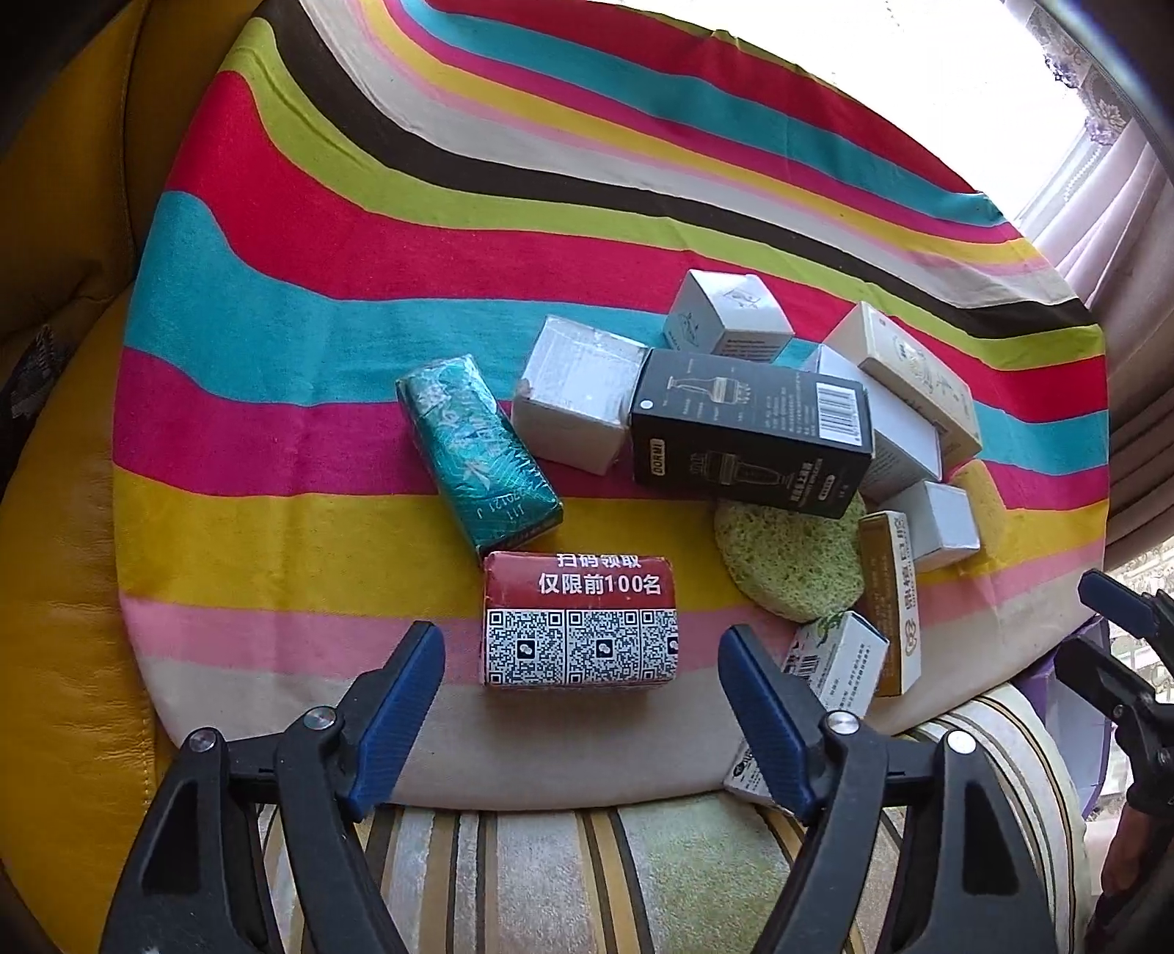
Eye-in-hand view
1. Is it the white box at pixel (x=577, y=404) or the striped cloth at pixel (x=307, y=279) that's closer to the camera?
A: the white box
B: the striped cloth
A
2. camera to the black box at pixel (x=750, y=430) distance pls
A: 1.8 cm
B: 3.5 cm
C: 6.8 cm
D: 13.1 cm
D
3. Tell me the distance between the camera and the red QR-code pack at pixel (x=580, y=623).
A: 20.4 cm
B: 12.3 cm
B
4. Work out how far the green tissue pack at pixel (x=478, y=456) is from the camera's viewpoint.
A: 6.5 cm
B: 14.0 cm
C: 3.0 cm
B
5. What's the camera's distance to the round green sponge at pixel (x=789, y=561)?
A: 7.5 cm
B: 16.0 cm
B
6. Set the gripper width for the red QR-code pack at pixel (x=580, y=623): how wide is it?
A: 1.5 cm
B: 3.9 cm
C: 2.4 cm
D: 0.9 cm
B
